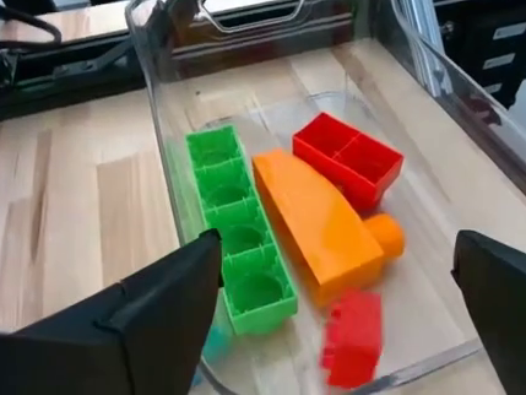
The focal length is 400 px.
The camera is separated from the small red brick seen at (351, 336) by 17 cm.
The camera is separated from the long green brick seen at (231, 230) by 21 cm.
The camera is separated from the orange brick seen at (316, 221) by 21 cm.
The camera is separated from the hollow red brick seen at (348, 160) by 24 cm.
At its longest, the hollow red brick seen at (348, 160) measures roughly 6 cm.
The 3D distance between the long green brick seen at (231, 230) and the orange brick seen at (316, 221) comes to 5 cm.
